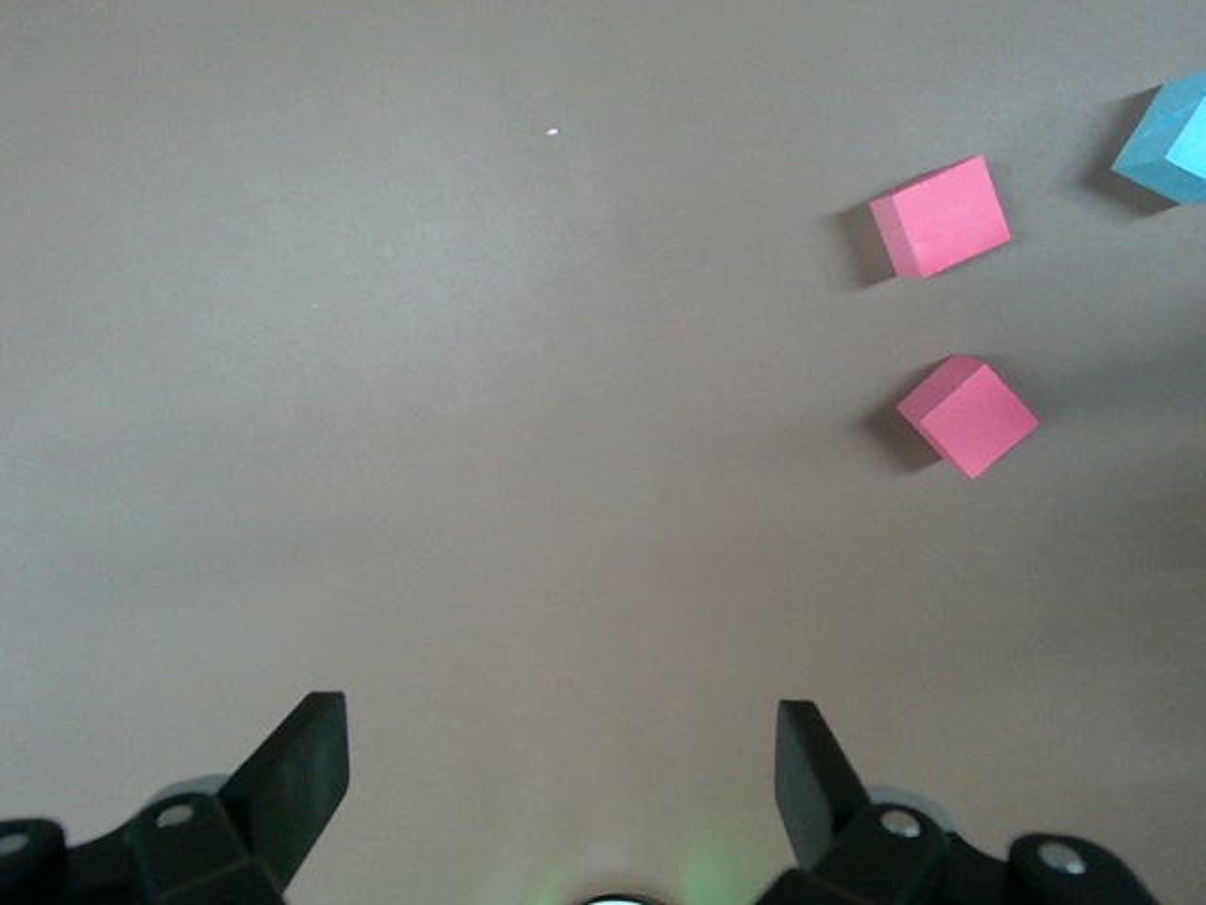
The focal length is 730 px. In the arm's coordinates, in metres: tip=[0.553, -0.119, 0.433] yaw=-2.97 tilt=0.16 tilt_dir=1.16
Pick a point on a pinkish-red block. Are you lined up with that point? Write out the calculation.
Pinkish-red block: at (945, 217)
Going straight down, the gripper lands at: (643, 417)
Gap right in the image ≈ 0.202 m
Gap up in the image ≈ 0.143 m
Image right, in the arm's axes = (cos(yaw), sin(yaw)) = (cos(-2.97), sin(-2.97)) = (-0.985, -0.171)
Image up, in the arm's axes = (-sin(yaw), cos(yaw)) = (0.171, -0.985)
Move = gap right · image right + gap up · image up = 0.202 · (-0.985, -0.171) + 0.143 · (0.171, -0.985) = (-0.175, -0.175) m
Goal = tip + move = (0.553, -0.119) + (-0.175, -0.175) = (0.378, -0.294) m
Distance to move = √((-0.175)² + (-0.175)²) = 0.247 m
Lined up (within 0.02 m)? 0.247 ≥ 0.02, so no
